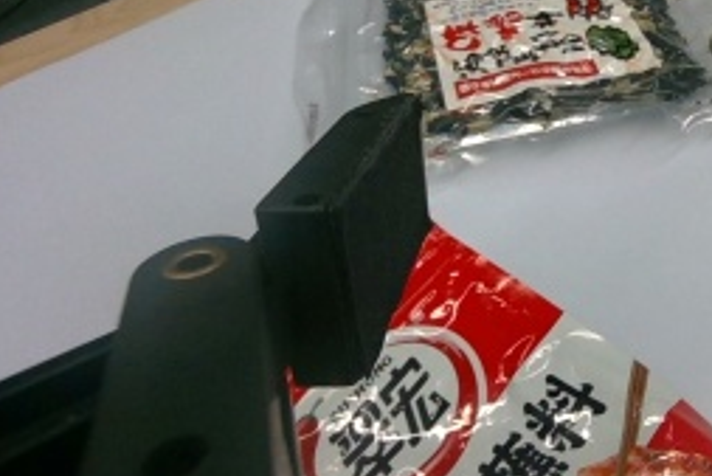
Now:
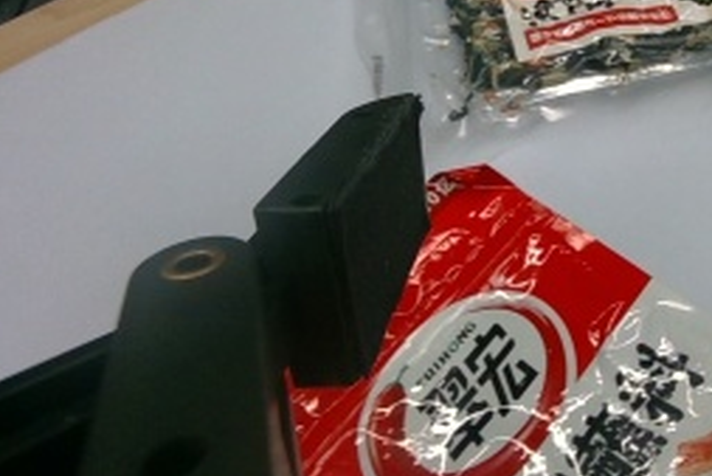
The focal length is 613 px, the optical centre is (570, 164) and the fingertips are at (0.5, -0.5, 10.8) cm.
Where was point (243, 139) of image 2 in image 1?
[178, 181]
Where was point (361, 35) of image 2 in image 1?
[300, 84]
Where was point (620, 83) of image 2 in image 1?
[541, 130]
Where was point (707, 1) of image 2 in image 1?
[626, 56]
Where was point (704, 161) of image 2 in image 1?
[618, 204]
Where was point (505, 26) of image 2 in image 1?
[436, 77]
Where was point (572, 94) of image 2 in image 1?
[496, 140]
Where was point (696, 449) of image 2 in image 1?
[595, 473]
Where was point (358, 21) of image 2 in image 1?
[298, 71]
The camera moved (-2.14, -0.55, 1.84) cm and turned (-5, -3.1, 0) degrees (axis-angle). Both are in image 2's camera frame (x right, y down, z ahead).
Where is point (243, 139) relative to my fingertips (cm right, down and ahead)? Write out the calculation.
Match in image 1: (178, 181)
Lens distortion: small, but the point shifts too little to triangulate reliably
Depth ≈ 29.2 cm
Right of the camera = (x - centre x) · depth / focal length = (243 - 570) · 29.2 / 613 = -15.6 cm
Down from the camera = (y - centre y) · depth / focal length = (139 - 164) · 29.2 / 613 = -1.2 cm
Offset = (right, down, depth) - fingertips = (-15.6, -1.2, 29.2) - (0.5, -0.5, 10.8) = (-16.1, -0.7, 18.4) cm
Is that point where the fingertips would close? no
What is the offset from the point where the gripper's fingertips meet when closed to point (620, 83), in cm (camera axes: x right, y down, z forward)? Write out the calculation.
Match in image 1: (541, 130)
Lens distortion: small
With the camera's turn undone = (541, 130) rotated by (5, 3.1, 0) degrees = (574, 76)
Parallax in x = 574 - 620 = -46 px
Pixels from centre = 574 - 570 = 4 px
Depth = (focal length · move right - pixels from centre · move ahead) / parallax = (613 · (-2.14) - 4 · 1.84) / (-46) = (-1311.82 - 7.36) / (-46) = -1319.18 / (-46) = 28.7 cm
Right of the camera = (x - centre x) · depth / focal length = (620 - 570) · 28.7 / 613 = 2.3 cm
Down from the camera = (y - centre y) · depth / focal length = (83 - 164) · 28.7 / 613 = -3.8 cm
Offset = (right, down, depth) - fingertips = (2.3, -3.8, 28.7) - (0.5, -0.5, 10.8) = (1.8, -3.3, 17.9) cm
Is that point where the fingertips would close? no
